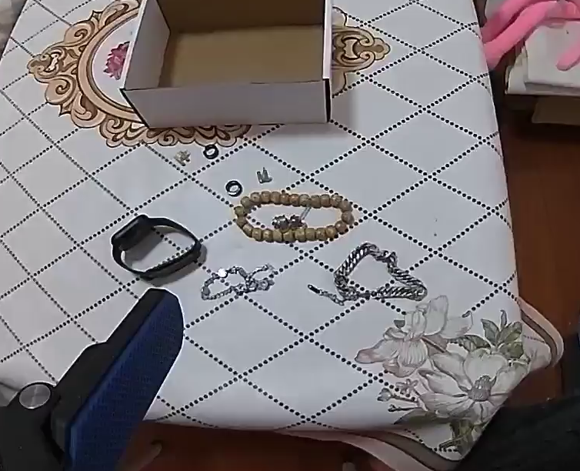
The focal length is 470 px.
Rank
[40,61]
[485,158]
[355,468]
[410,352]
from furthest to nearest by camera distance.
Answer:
[355,468]
[40,61]
[485,158]
[410,352]

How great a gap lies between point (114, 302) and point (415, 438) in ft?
0.934

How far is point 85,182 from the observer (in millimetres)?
435

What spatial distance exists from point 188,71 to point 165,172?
0.355 ft

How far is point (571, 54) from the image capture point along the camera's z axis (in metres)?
0.682

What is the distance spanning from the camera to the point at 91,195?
0.431 m

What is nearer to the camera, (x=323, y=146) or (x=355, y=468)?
(x=323, y=146)

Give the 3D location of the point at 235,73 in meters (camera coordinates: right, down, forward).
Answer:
(-0.057, -0.155, 0.445)

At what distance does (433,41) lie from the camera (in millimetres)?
436

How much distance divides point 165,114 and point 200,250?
12.6 centimetres

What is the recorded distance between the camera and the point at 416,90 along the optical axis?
0.424 meters

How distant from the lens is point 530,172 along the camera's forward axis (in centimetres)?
84.1

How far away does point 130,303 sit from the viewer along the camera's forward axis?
1.316ft

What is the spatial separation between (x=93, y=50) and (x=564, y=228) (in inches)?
33.26

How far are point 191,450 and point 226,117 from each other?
61.4 centimetres

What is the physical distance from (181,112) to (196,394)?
24.3 centimetres

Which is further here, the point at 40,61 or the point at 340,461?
the point at 340,461

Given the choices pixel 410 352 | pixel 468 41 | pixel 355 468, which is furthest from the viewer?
pixel 355 468

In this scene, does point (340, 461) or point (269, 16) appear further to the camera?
point (340, 461)

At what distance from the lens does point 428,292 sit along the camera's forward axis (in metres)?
0.376

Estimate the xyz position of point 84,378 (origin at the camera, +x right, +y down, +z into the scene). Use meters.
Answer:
(-0.041, 0.029, 0.085)

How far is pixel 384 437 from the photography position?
0.383 m

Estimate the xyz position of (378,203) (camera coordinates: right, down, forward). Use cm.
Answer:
(7.5, -2.7, 40.0)
